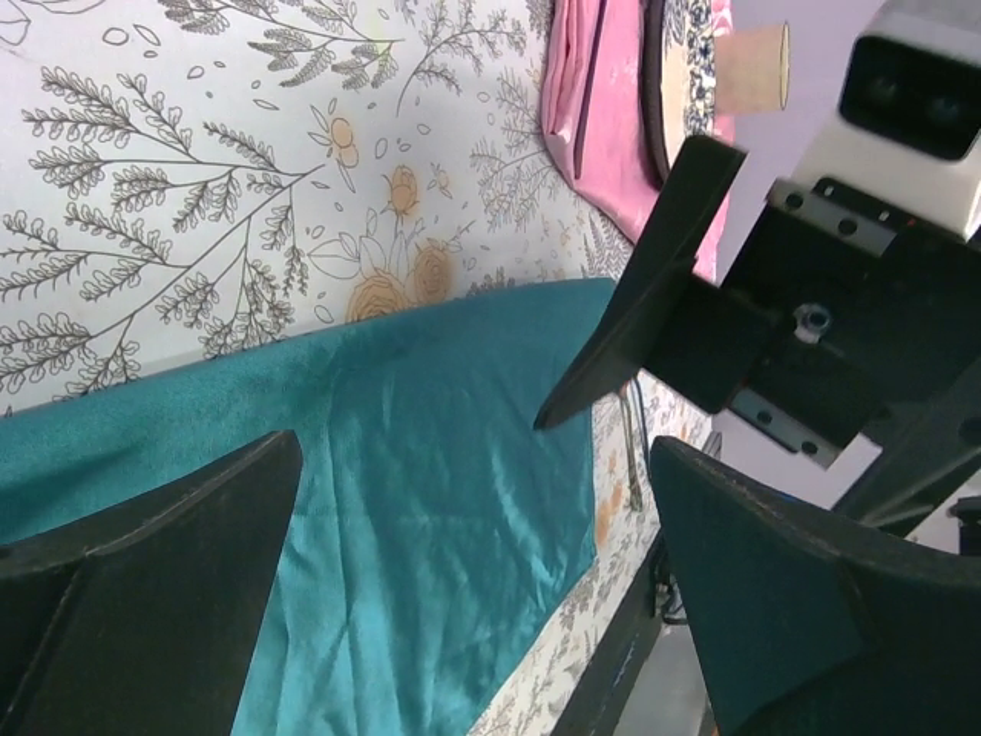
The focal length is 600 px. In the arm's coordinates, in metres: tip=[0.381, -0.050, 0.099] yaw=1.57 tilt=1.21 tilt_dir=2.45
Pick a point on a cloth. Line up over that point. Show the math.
Cloth: pixel (440, 535)
Going straight down, the gripper lands at: (257, 420)
Offset right in the image ~ 0.105 m
Offset up in the image ~ -0.069 m
Image right, in the arm's axes = (cos(yaw), sin(yaw)) = (cos(1.57), sin(1.57)) = (0.001, 1.000)
Image up, in the arm's axes = (-sin(yaw), cos(yaw)) = (-1.000, 0.001)
Move = offset right * image right + offset up * image up = 0.105 * (0.001, 1.000) + (-0.069) * (-1.000, 0.001) = (0.069, 0.105) m
Target = tip + move = (0.381, -0.050) + (0.069, 0.105) = (0.450, 0.055) m
Distance to move = sqrt(0.069**2 + 0.105**2) = 0.126 m
Lined up before moving (within 0.02 m)? 0.126 >= 0.02, so no
